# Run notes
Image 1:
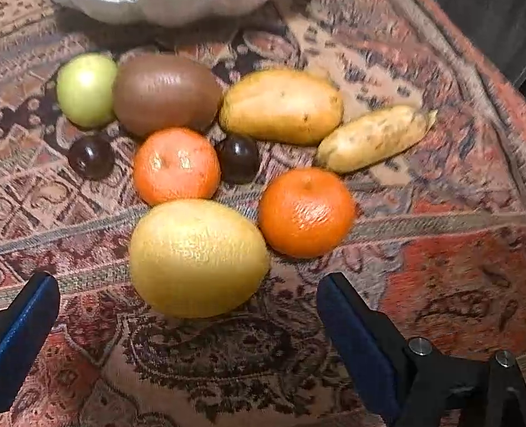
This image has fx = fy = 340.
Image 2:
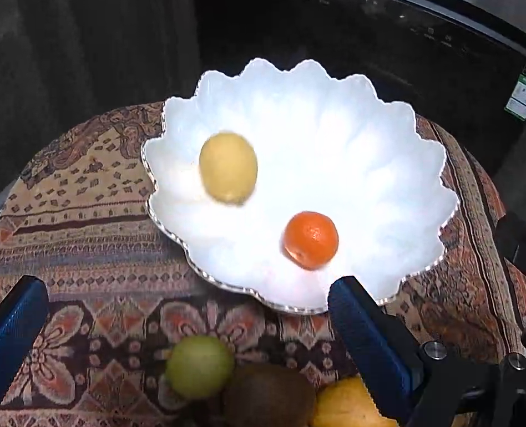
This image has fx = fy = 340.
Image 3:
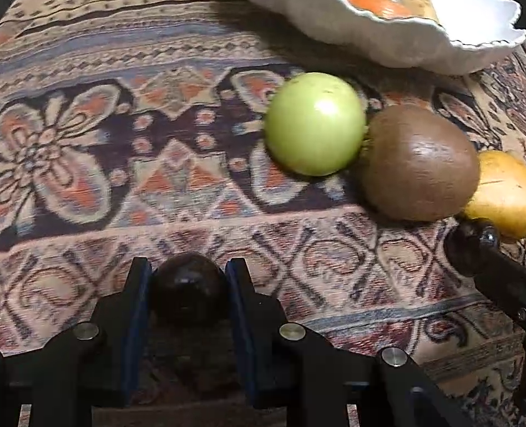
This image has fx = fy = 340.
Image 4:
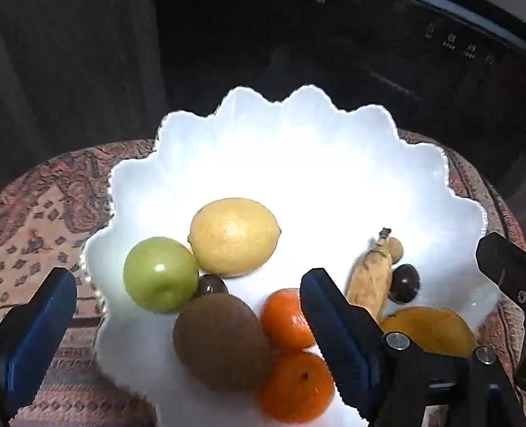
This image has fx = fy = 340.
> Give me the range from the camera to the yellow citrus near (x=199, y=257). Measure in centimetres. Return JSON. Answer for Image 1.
{"estimate_cm": 13.4}
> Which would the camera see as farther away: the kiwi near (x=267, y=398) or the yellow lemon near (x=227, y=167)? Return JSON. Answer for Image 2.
{"estimate": "yellow lemon"}
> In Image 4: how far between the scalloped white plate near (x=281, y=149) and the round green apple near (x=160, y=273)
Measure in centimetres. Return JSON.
{"estimate_cm": 14.8}
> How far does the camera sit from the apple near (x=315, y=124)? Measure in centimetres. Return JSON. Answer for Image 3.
{"estimate_cm": 13.9}
